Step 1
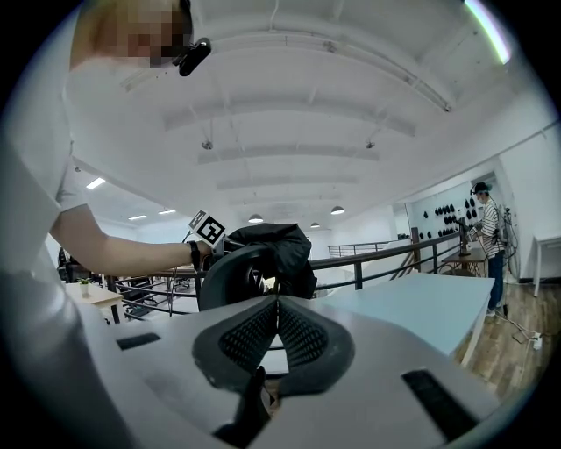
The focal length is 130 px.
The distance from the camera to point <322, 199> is 5.9 m.
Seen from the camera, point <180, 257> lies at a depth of 0.3 m.
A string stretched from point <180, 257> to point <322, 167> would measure 4.6 m.
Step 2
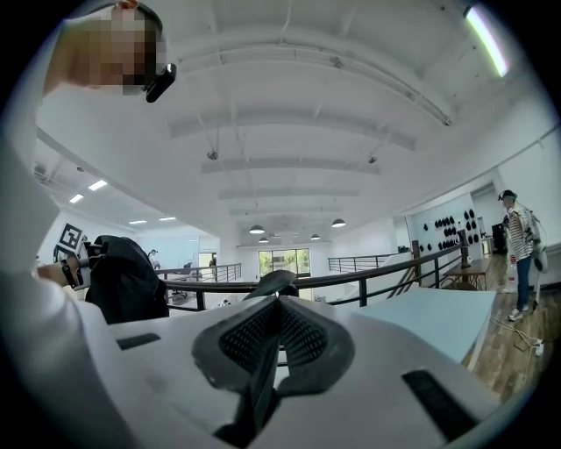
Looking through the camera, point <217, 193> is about 4.5 m away.
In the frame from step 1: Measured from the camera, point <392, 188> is 3.4 m away.
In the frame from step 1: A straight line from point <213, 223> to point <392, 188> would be 5.0 m long.
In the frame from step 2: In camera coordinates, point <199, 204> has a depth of 3.7 m.
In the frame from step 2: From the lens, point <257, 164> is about 3.4 m away.
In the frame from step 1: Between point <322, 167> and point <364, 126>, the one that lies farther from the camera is point <322, 167>.
